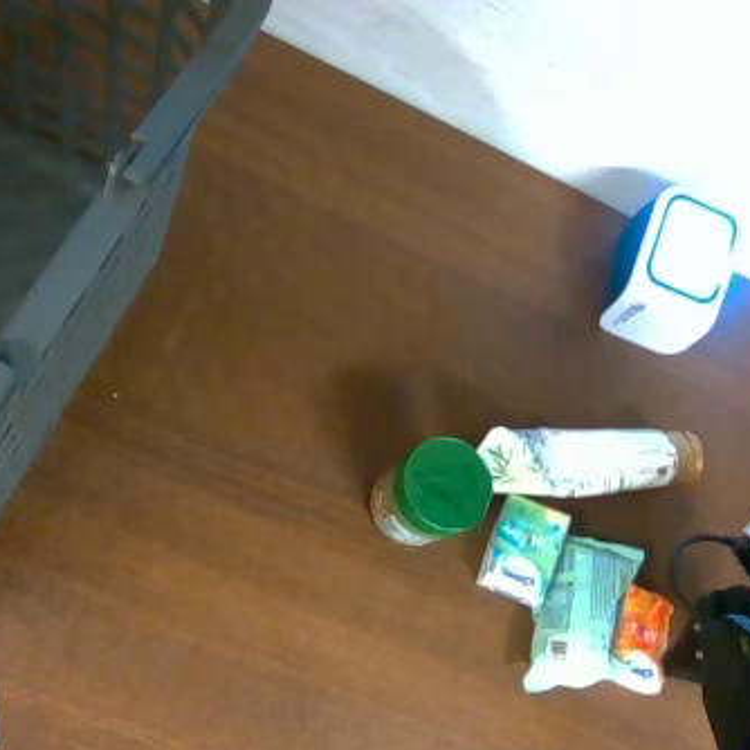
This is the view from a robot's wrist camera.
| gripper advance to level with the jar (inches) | 14.1 |
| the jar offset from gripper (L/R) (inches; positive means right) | +2.4 |
